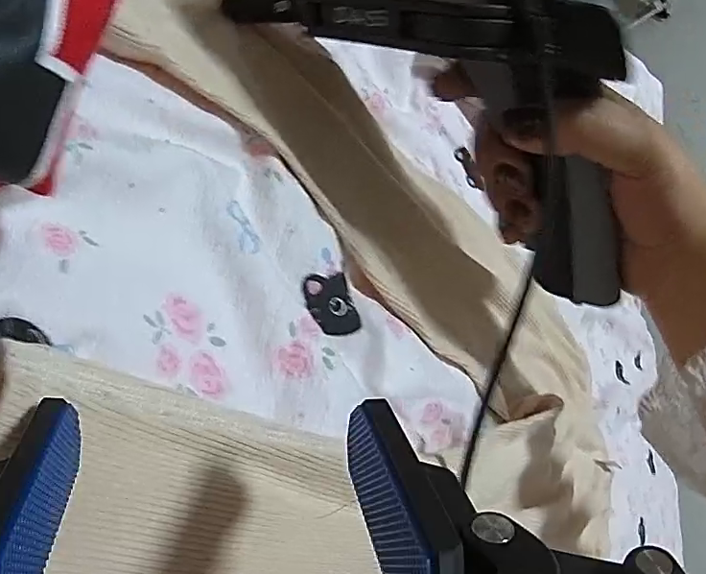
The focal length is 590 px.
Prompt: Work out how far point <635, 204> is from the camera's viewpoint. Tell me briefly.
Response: I'd say 0.227 m.

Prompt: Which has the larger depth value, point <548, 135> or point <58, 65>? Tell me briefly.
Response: Point <548, 135> is further.

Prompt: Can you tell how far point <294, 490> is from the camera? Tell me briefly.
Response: It's 0.163 m away.

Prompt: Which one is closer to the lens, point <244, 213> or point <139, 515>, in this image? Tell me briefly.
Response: Point <139, 515>, it seems.

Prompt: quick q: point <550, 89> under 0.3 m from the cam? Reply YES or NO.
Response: YES.

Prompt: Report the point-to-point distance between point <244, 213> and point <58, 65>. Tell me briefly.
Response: 0.099 m

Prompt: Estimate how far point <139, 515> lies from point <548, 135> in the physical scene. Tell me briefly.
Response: I'd say 0.183 m.

